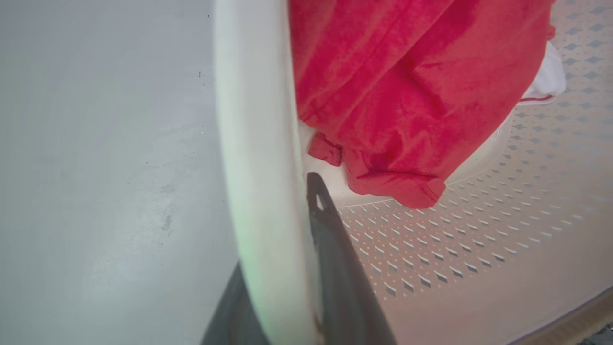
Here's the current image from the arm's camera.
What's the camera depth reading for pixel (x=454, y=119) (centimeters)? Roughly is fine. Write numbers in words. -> nineteen centimetres
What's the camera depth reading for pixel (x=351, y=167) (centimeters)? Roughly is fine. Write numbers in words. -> twenty-two centimetres
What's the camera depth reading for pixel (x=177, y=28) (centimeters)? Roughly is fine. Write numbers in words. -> nineteen centimetres
